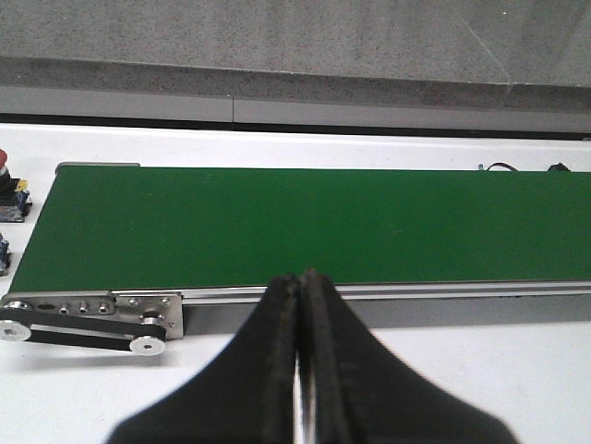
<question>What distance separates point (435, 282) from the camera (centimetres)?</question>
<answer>approx. 39.2 cm</answer>
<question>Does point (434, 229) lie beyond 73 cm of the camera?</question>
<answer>no</answer>
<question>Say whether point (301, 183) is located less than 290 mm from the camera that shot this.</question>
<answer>no</answer>
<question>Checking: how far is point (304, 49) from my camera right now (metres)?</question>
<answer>approx. 0.626 m</answer>
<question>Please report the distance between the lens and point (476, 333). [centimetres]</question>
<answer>approx. 44.0 cm</answer>
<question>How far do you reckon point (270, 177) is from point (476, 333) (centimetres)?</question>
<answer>approx. 25.4 cm</answer>
